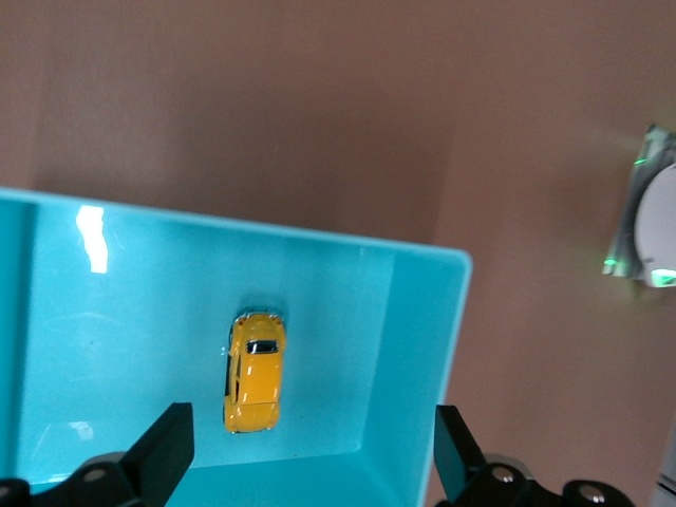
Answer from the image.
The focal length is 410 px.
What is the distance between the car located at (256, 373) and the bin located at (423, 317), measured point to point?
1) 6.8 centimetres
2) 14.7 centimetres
2
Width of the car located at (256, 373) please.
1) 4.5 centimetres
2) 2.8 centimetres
1
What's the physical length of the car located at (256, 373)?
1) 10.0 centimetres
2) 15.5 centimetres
1
